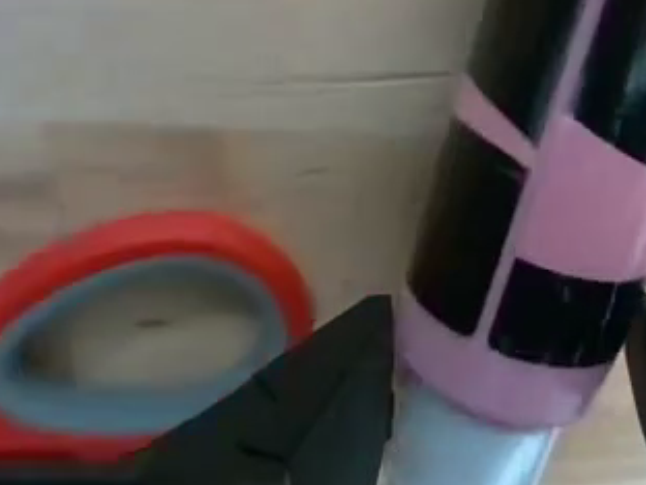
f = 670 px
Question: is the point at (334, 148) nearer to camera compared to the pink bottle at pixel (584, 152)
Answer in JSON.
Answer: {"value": false}

